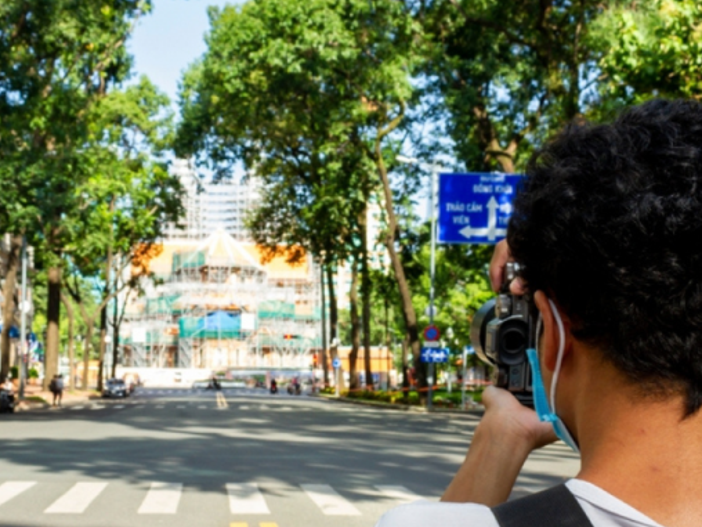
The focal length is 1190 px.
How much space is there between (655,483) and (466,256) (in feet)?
117

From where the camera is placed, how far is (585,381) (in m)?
1.63

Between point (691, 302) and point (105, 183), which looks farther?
point (105, 183)

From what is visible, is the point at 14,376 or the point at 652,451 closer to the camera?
the point at 652,451

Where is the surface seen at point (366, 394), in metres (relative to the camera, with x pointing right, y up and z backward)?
(0.71, -5.88, -53.53)

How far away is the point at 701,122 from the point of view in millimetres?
1627

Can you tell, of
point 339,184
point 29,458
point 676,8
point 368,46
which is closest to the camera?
point 29,458

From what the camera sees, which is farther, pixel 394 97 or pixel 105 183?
pixel 105 183

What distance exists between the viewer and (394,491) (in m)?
12.6

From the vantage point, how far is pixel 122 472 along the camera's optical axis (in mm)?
14651

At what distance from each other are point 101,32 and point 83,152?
3113 mm

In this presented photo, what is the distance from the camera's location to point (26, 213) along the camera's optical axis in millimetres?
27865

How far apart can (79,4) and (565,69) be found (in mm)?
11818

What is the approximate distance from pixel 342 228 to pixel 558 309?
142ft

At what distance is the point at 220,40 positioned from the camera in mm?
36939

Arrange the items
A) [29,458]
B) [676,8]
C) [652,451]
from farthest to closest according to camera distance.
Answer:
[676,8]
[29,458]
[652,451]

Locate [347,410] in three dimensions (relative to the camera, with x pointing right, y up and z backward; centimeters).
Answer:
(-12, -507, -4135)

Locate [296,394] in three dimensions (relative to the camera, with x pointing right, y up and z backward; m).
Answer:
(-3.58, -8.60, -78.15)

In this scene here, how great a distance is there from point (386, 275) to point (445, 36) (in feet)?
69.4

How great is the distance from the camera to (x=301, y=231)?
1886 inches

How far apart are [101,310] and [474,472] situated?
202 ft

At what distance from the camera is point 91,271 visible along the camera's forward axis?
50.1 meters

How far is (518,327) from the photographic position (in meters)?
1.98
